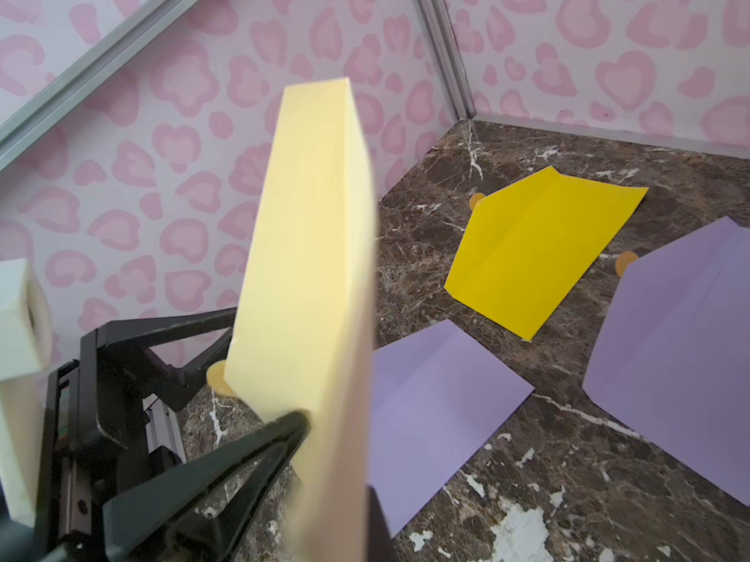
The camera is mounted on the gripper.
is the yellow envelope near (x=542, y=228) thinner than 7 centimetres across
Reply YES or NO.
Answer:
NO
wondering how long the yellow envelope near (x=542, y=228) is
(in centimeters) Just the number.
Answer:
21.2
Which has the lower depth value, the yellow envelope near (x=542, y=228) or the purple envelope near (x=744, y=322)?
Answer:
purple envelope
